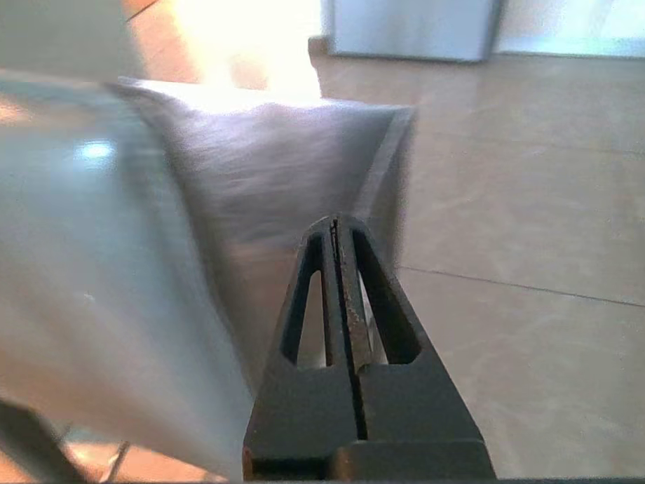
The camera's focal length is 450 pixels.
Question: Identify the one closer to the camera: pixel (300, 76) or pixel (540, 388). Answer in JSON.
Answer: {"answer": "pixel (540, 388)"}

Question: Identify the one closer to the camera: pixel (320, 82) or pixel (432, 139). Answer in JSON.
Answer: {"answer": "pixel (432, 139)"}

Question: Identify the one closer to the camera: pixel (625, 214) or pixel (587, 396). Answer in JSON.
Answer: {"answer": "pixel (587, 396)"}

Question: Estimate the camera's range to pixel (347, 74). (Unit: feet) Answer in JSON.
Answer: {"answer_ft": 6.1}

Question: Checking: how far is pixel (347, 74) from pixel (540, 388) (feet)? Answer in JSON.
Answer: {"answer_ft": 4.7}

